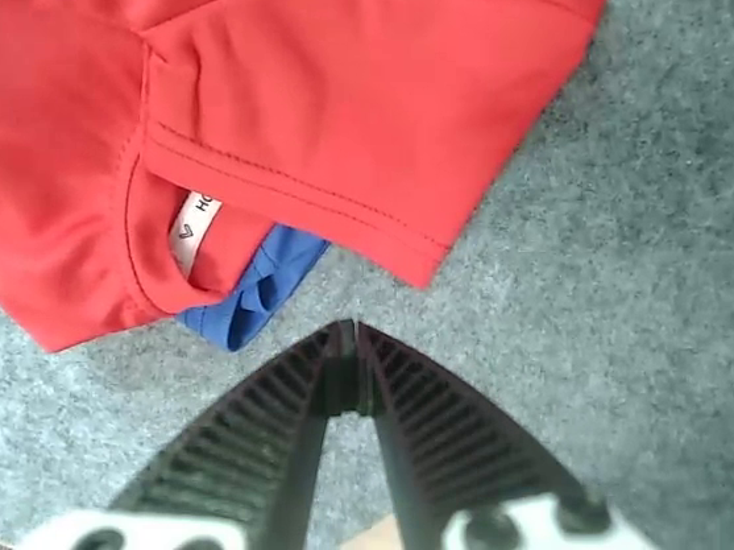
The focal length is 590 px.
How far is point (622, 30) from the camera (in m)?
0.193
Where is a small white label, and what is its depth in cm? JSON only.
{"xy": [200, 207], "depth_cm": 18.9}
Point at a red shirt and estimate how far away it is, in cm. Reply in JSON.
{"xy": [338, 75], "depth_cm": 17.5}
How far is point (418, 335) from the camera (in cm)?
21.4
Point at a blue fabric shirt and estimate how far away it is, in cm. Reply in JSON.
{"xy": [289, 252], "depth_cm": 20.1}
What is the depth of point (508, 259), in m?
0.206
